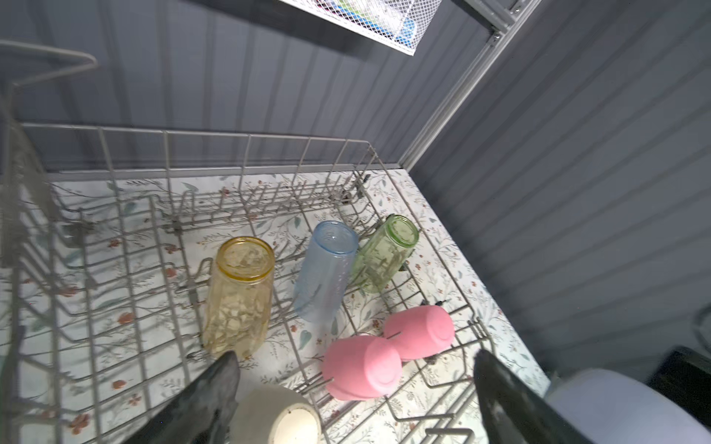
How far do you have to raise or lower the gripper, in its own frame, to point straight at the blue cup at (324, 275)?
The TCP, moving up or down in the gripper frame to center on the blue cup at (324, 275), needs to go 5.1 inches down.

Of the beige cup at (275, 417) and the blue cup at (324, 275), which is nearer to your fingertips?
The beige cup is nearer.

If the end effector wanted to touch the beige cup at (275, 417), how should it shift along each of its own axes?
Move 2.9 inches left, 6.5 inches down and 2.6 inches forward.

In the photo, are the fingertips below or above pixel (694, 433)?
In the photo, the fingertips are above pixel (694, 433).

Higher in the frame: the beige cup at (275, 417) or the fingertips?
The fingertips are higher in the frame.

